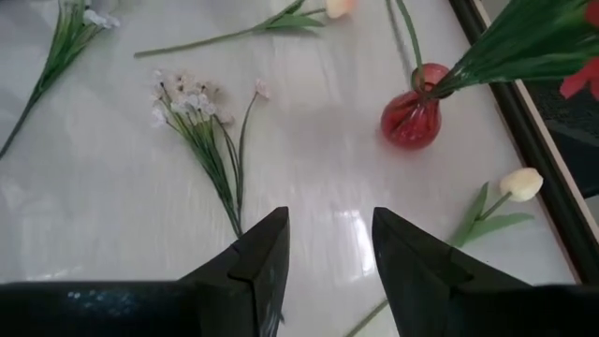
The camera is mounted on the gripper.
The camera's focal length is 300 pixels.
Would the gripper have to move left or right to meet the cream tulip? Measured against the claw, the cream tulip lies right.
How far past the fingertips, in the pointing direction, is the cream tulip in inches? Projected onto the approach axis, the distance from the fingertips to the cream tulip comes to 8.4 in.
